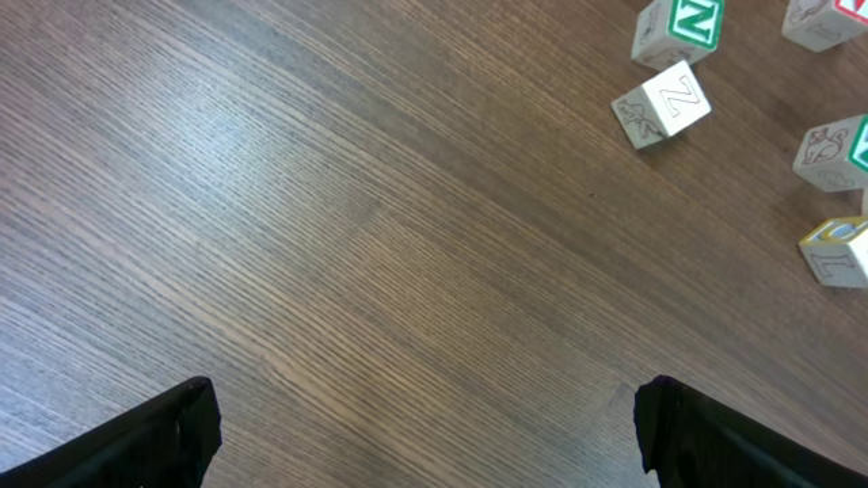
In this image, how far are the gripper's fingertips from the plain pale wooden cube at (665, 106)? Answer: 20.3 centimeters.
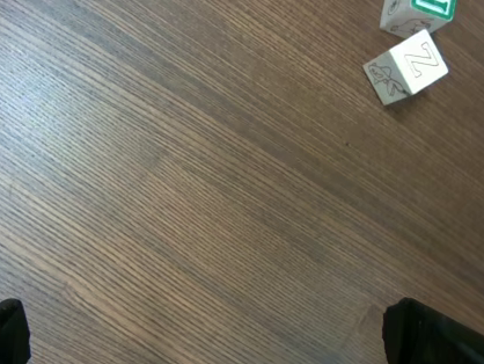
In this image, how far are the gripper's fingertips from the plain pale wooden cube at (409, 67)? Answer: 20.4 centimeters.
